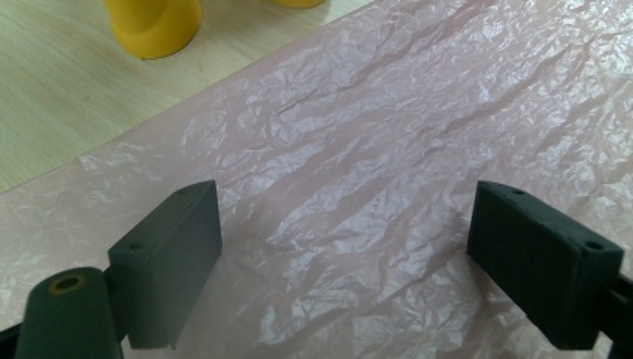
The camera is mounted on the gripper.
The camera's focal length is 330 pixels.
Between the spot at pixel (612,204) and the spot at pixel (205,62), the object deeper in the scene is the spot at pixel (205,62).
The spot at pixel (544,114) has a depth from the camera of 13.1cm.
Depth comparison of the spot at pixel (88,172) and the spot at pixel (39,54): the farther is the spot at pixel (39,54).
